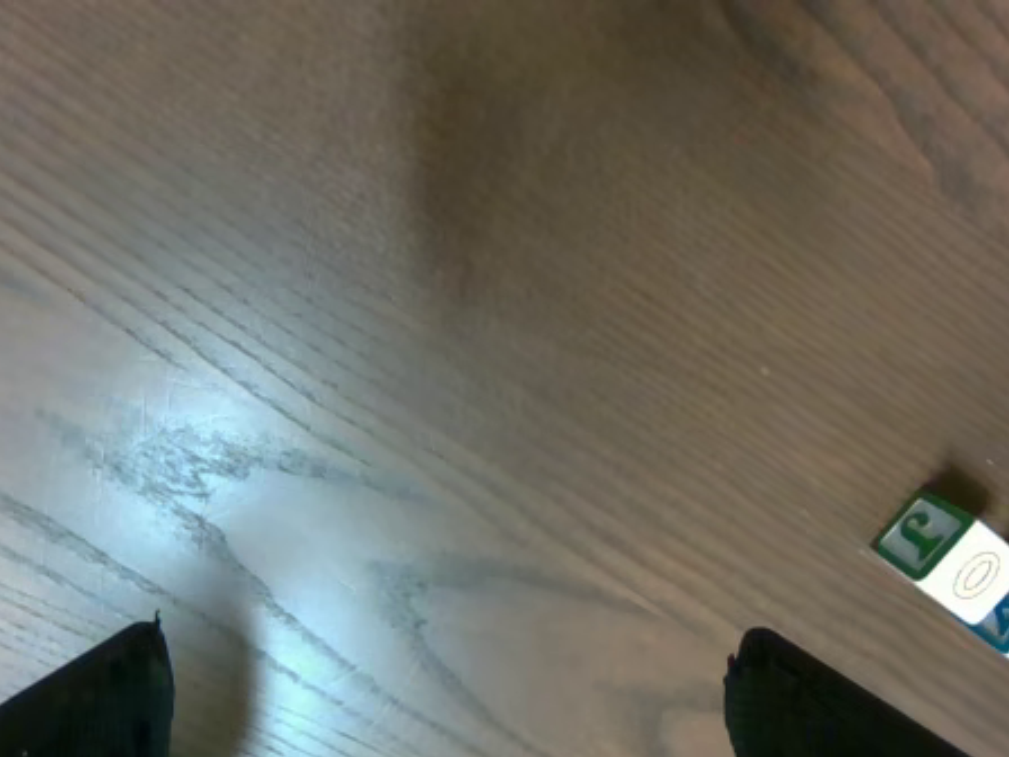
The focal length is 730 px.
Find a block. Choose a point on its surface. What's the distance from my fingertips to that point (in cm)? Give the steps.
Where the fingertips would meet: at (444, 665), depth ≈ 9.5 cm
Block: at (938, 544), depth ≈ 25.5 cm
Ahead = object depth - fingertip depth = 25.5 - 9.5 = 16.0 cm
Right of the fingertips ≈ 17.2 cm
Down from the fingertips ≈ 1.5 cm
Distance = √(ahead² + right² + down²) = √(16.0² + 17.2² + 1.5²) = 23.5 cm
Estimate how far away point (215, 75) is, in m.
0.221
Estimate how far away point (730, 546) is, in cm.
27.5
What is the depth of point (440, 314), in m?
0.244
